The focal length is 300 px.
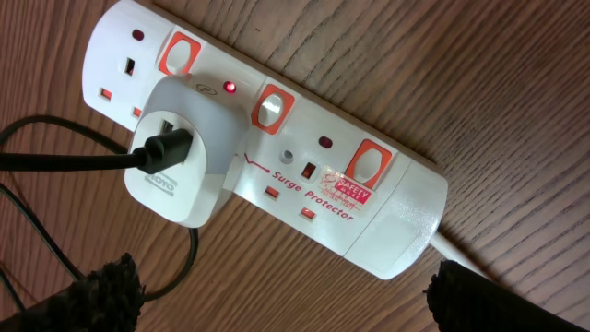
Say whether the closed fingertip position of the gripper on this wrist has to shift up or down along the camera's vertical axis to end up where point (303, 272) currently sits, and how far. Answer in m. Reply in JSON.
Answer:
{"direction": "down", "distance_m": 0.040}

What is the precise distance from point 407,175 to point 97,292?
0.127 meters

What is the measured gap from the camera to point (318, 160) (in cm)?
14.7

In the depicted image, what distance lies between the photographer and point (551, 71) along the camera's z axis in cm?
13.3

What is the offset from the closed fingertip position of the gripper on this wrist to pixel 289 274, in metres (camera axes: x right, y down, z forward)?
(-0.002, 0.042, 0.116)

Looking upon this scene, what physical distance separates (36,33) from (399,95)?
23.0 cm

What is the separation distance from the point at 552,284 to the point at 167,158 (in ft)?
0.696

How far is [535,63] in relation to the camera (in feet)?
0.439

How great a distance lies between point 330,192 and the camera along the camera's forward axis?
151 millimetres

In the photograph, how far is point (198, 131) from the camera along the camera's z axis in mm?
120

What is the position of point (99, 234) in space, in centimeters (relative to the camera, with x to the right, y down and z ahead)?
(-15.9, 5.8, 24.5)

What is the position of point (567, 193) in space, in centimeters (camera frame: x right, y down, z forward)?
(13.8, 1.4, 14.9)

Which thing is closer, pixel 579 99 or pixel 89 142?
pixel 579 99

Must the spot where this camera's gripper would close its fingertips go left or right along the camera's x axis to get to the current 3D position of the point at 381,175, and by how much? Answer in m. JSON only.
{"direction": "right", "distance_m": 0.043}

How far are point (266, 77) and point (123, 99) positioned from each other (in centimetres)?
8.2

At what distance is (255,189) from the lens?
0.162 meters

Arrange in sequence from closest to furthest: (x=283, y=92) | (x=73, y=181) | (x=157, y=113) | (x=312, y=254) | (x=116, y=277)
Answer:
1. (x=116, y=277)
2. (x=157, y=113)
3. (x=283, y=92)
4. (x=312, y=254)
5. (x=73, y=181)

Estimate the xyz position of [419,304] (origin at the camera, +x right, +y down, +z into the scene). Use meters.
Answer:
(0.083, 0.091, 0.193)

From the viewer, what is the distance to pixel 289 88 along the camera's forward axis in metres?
0.147

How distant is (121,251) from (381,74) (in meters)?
0.239

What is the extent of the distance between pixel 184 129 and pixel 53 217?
21.4 cm

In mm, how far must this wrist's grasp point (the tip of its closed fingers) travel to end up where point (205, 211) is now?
61

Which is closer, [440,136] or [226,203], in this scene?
[440,136]

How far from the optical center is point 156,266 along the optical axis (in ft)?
0.789

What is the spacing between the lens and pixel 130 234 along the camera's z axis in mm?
235

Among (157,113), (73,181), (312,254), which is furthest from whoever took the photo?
(73,181)

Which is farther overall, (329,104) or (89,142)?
(89,142)
